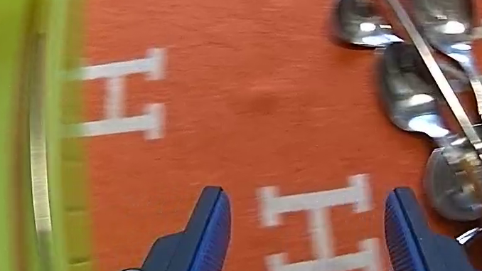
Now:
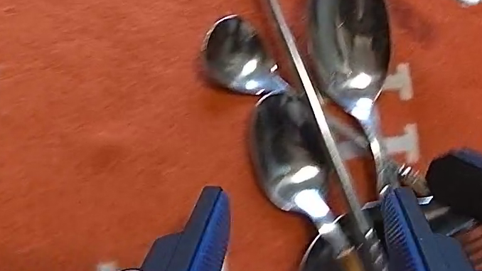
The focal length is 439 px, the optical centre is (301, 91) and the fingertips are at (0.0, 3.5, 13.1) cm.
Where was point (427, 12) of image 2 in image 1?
out of view
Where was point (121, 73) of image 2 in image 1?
[268, 42]
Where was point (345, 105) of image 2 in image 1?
[447, 52]
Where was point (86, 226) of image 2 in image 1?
[251, 158]
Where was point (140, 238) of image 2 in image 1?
[296, 164]
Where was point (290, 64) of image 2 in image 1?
[399, 24]
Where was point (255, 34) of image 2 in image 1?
[368, 4]
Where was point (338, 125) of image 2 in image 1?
[445, 67]
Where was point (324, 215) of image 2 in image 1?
[443, 135]
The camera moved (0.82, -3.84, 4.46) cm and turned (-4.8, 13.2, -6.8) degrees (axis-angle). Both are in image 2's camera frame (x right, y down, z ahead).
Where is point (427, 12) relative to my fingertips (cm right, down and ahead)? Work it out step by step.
Same point in image 1: out of view, so can't triangulate
Estimated depth ≈ 21.1 cm
Right of the camera ≈ 6.3 cm
Down from the camera ≈ -3.9 cm
Offset = (right, down, depth) − fingertips = (6.3, -3.9, 21.1) − (0.0, 3.5, 13.1) = (6.3, -7.4, 8.0) cm
Between the fingers? no
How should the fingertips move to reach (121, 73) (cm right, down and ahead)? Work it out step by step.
Same point in image 1: (268, 42)
Lens distortion: significant, but it mostly cancels in the depth
Corrected for the turn = (268, 42) rotated by (4.8, -13.2, 6.8) degrees = (170, -9)
Shift in y = -9 − 73 = -82 px
Pixels from centre = -9 − 91 = -100 px
Depth = (focal length × move down − pixels from centre × move ahead) ÷ shift = (439 × (-3.84) − (-100) × 4.46) ÷ (-82) = (-1685.76 − (-446)) ÷ (-82) = -1239.76 ÷ (-82) = 15.1 cm
Right of the camera ≈ -6.6 cm
Down from the camera ≈ -0.6 cm
Offset = (right, down, depth) − fingertips = (-6.6, -0.6, 15.1) − (0.0, 3.5, 13.1) = (-6.6, -4.1, 2.0) cm
Between the fingers? no
